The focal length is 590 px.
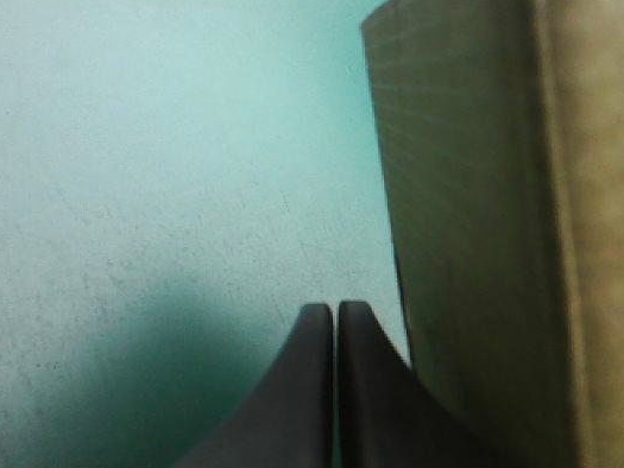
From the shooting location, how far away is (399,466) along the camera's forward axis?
66mm

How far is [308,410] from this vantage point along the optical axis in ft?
0.26

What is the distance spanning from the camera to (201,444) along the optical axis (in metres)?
0.07

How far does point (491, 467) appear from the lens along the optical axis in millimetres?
66

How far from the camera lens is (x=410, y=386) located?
3.37 inches

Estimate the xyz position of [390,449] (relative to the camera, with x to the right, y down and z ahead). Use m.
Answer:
(0.009, 0.025, 0.070)

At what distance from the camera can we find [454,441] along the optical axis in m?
0.07

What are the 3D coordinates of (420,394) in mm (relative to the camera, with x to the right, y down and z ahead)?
(15, 22, 84)

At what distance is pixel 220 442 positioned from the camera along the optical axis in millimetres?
73

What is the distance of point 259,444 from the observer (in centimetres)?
7.2

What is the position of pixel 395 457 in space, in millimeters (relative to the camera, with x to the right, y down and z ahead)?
(9, 25, 68)

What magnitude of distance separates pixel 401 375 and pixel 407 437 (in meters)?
0.02

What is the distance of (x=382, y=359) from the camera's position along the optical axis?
9.3 cm
